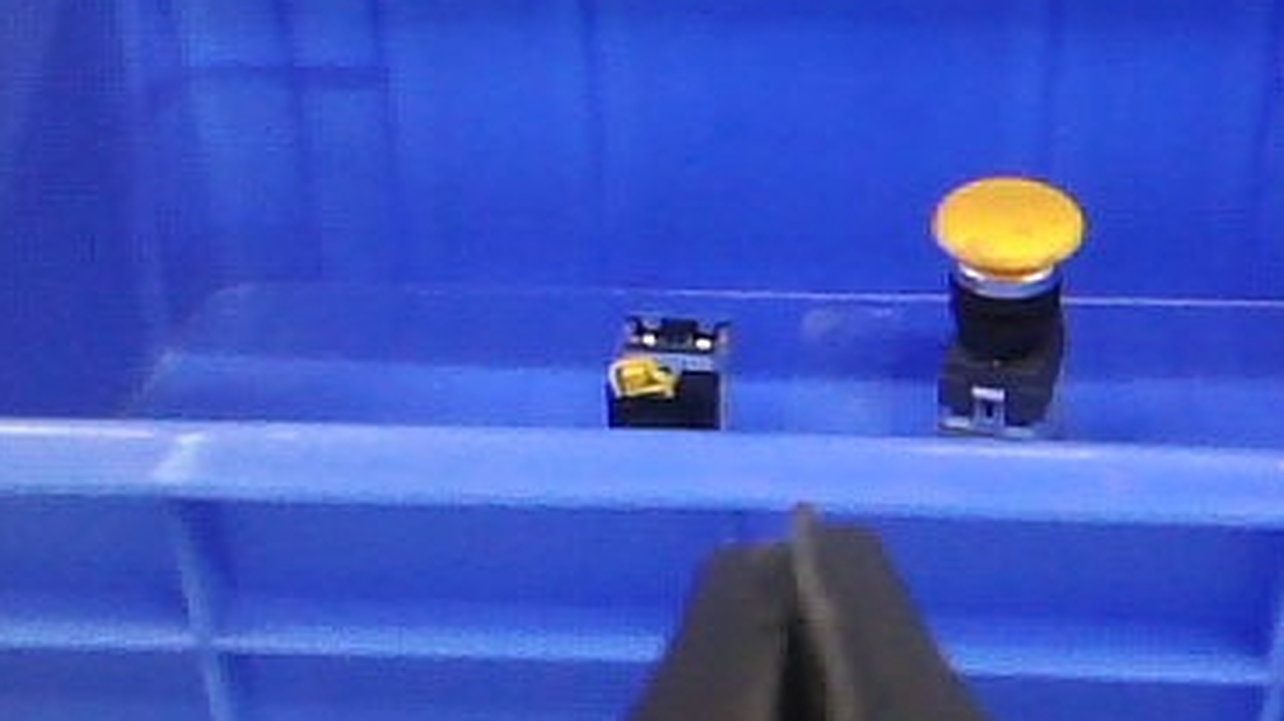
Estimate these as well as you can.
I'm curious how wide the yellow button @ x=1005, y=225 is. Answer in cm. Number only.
3.8
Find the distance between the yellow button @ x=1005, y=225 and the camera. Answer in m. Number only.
0.444
